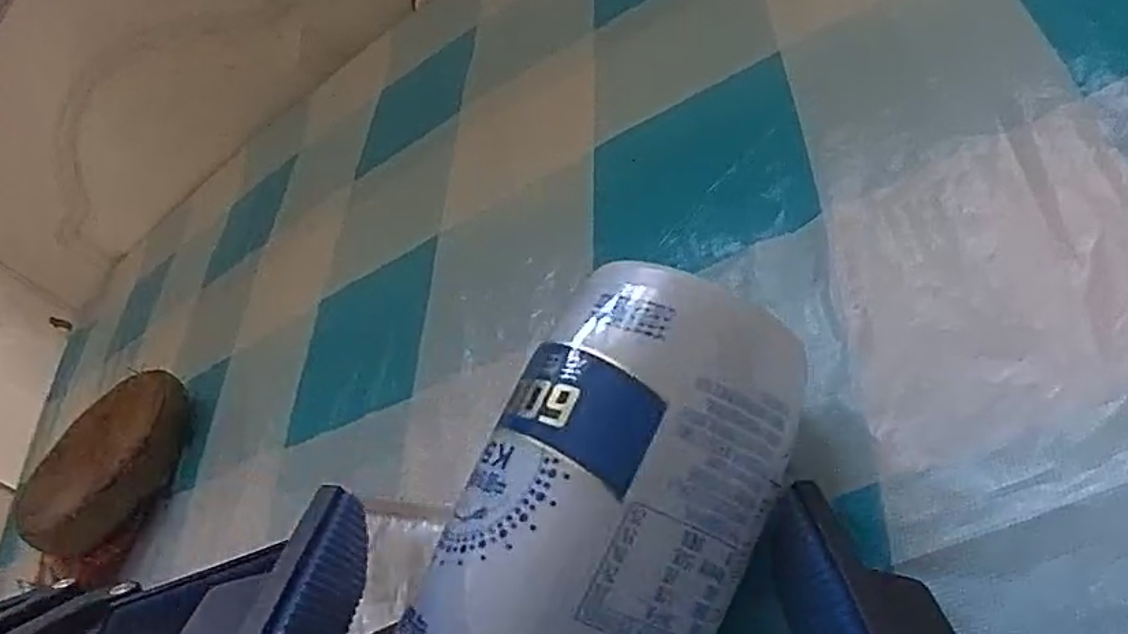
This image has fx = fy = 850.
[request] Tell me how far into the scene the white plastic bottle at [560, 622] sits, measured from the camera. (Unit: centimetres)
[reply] Close to 9.9 cm.
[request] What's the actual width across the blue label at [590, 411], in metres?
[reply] Roughly 0.013 m.
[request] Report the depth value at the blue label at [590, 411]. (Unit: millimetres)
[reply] I'd estimate 108 mm.
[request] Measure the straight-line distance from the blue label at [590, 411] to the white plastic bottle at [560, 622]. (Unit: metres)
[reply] Estimated: 0.027 m.
